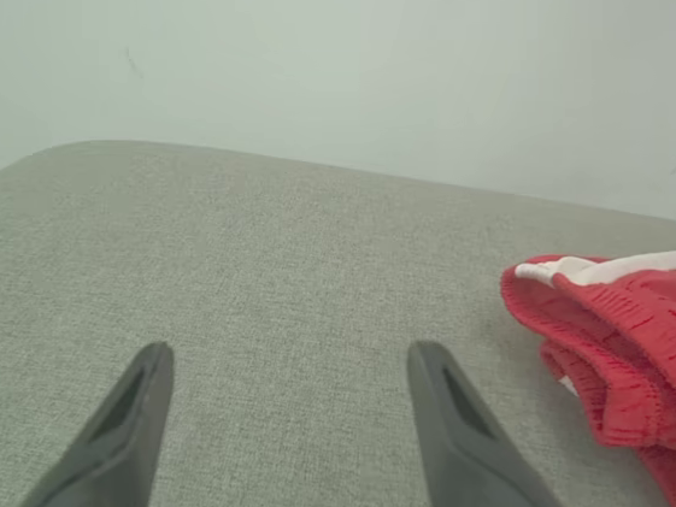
[request] What's the 3D distance the stretchy waistband @ 669,393 to pixel 305,376?
[reply] They're about 0.137 meters apart.
[request] Has the stretchy waistband @ 669,393 got more than 0.3 meters of space between it and the camera?
[reply] no
[request] Depth estimate for pixel 623,41, please.
[reply] 0.606 meters or so.
[request] What's the depth of pixel 305,376 in this frame?
[reply] Depth: 0.250 meters.
[request] Which has the lower depth value, pixel 270,154 or pixel 148,294?
[reply] Pixel 148,294, by the look of it.
[request] Quick check: how far is pixel 623,41 from pixel 634,224?
[reply] They're about 0.255 meters apart.
